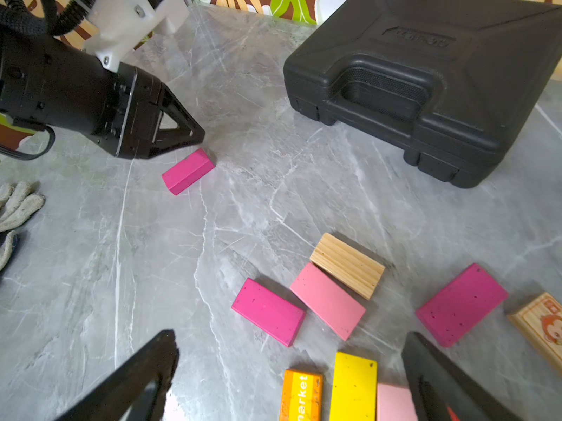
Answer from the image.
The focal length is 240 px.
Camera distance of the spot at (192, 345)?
Approximately 22.2 cm.
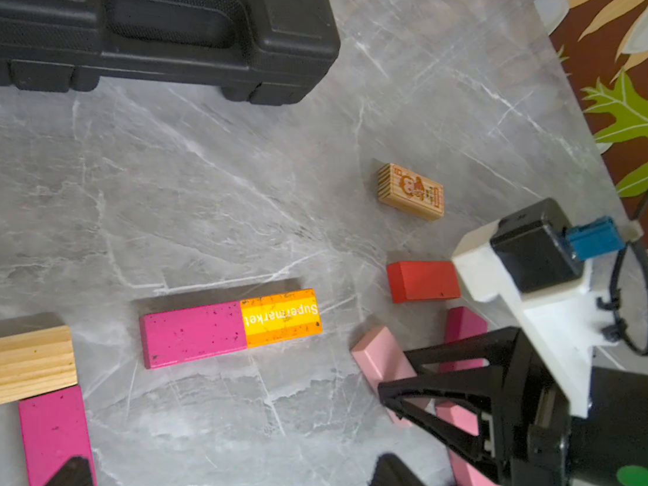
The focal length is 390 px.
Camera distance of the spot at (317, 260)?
Approximately 30.2 cm.
